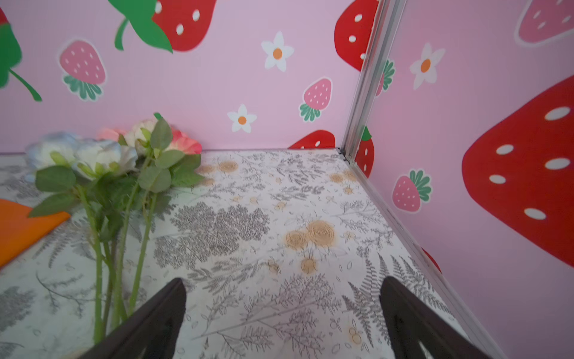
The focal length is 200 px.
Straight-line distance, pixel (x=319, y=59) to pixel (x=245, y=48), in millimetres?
155
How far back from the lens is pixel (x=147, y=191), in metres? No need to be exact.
0.30
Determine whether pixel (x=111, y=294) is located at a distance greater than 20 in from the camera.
No
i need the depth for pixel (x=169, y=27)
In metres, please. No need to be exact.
0.35
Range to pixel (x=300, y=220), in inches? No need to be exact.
13
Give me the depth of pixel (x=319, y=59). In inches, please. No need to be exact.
17
